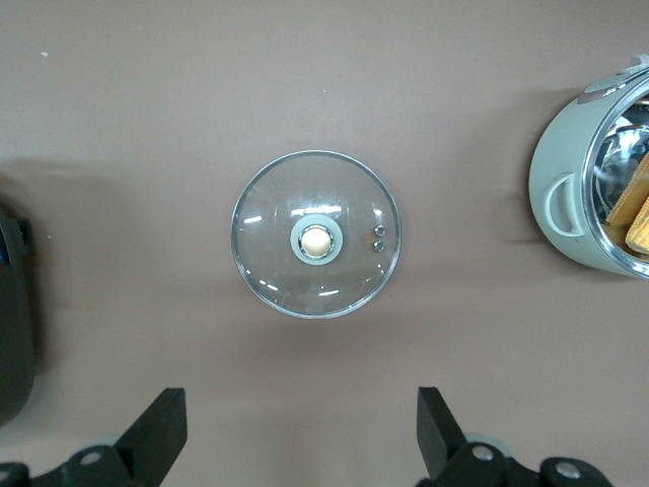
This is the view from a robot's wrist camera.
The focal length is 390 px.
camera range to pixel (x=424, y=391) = 149 millimetres
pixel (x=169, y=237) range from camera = 560 millimetres
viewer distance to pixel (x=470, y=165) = 548 millimetres
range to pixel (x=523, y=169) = 549 millimetres
